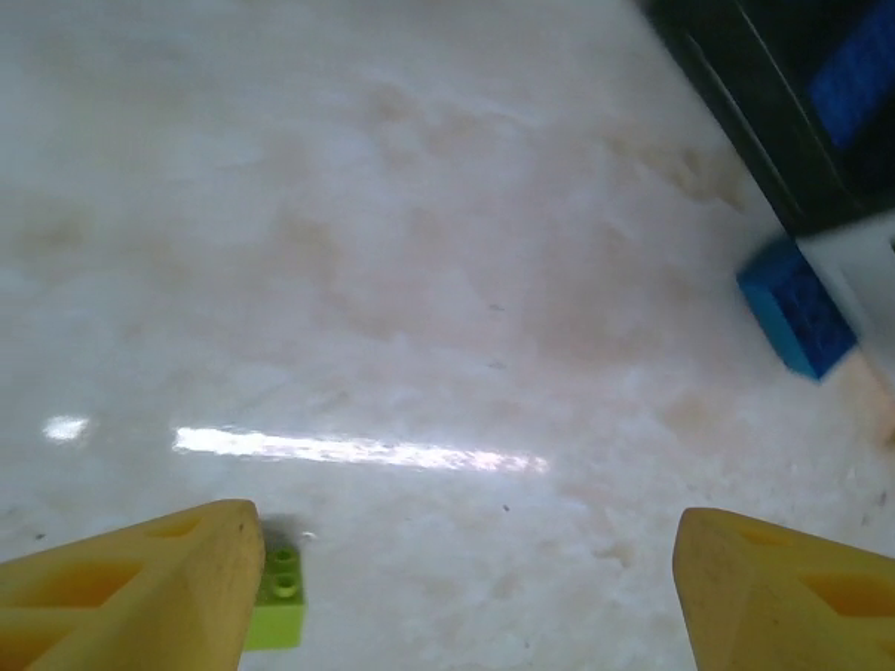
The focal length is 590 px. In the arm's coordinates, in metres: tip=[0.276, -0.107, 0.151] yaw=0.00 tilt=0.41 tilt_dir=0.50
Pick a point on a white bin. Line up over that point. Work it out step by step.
White bin: pixel (888, 273)
Going straight down, the gripper lands at: (338, 320)
Offset right in the picture ≈ 0.222 m
Offset up in the picture ≈ 0.013 m
Picture right, in the arm's axes = (cos(yaw), sin(yaw)) = (cos(0.00), sin(0.00)) = (1.000, 0.000)
Picture up, in the arm's axes = (-sin(yaw), cos(yaw)) = (0.000, 1.000)
Move = offset right × picture right + offset up × picture up = 0.222 × (1.000, 0.000) + 0.013 × (0.000, 1.000) = (0.222, 0.013) m
Target = tip + move = (0.276, -0.107) + (0.222, 0.013) = (0.498, -0.094) m
Length of the move = √(0.222² + 0.013²) = 0.222 m
Lined up already (within 0.02 m)? 0.222 ≥ 0.02, so no
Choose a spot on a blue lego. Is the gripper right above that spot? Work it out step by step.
Blue lego: pixel (799, 306)
Going straight down, the gripper lands at: (338, 320)
Offset right in the picture ≈ 0.201 m
Offset up in the picture ≈ -0.005 m (measured in the arm's xy plane; from this camera angle, the point appears above the landing spot)
Picture right, in the arm's axes = (cos(yaw), sin(yaw)) = (cos(0.00), sin(0.00)) = (1.000, 0.000)
Picture up, in the arm's axes = (-sin(yaw), cos(yaw)) = (0.000, 1.000)
Move = offset right × picture right + offset up × picture up = 0.201 × (1.000, 0.000) + (-0.005) × (0.000, 1.000) = (0.201, -0.005) m
Target = tip + move = (0.276, -0.107) + (0.201, -0.005) = (0.477, -0.112) m
Length of the move = √(0.201² + (-0.005)²) = 0.201 m
Lined up (within 0.02 m)? 0.201 ≥ 0.02, so no
